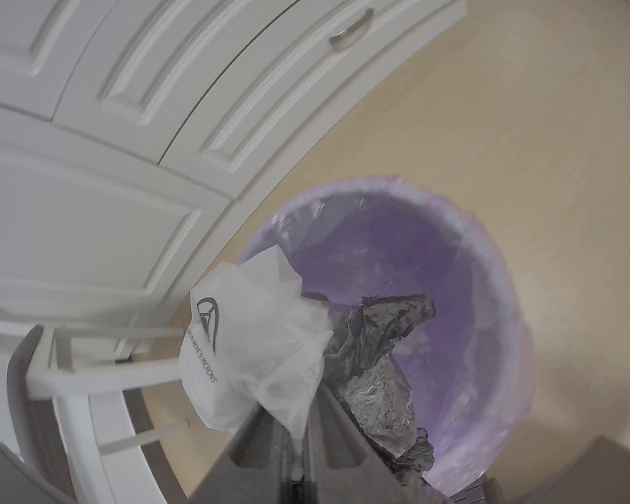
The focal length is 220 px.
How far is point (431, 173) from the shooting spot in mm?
357

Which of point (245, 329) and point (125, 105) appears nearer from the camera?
point (245, 329)

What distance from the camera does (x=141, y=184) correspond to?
0.990 feet

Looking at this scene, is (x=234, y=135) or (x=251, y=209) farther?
(x=251, y=209)

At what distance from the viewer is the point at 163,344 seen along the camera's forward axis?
0.661 metres

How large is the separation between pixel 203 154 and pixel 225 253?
291 millimetres

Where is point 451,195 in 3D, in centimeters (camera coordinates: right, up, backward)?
(22.8, 9.5, -33.7)

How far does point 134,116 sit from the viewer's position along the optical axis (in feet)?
0.730

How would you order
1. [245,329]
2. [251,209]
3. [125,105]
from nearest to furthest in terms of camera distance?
[245,329] → [125,105] → [251,209]

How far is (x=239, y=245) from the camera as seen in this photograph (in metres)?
0.548

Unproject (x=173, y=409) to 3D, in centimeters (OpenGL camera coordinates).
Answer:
(-51.4, -57.9, -59.4)

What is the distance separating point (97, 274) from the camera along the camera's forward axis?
0.347 metres

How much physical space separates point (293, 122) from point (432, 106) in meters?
0.275

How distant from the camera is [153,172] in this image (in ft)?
0.993

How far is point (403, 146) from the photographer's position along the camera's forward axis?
389mm

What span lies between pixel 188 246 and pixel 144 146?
0.849 feet

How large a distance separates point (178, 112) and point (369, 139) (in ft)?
1.146

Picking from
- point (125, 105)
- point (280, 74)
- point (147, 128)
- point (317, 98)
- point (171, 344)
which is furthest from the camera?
point (171, 344)

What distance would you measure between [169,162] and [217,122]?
0.104 metres

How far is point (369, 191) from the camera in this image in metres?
0.154

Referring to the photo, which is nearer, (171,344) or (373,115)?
(373,115)

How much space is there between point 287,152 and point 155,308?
58.7 centimetres

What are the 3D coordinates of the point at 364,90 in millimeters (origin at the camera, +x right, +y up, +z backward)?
(113, 354, -425)
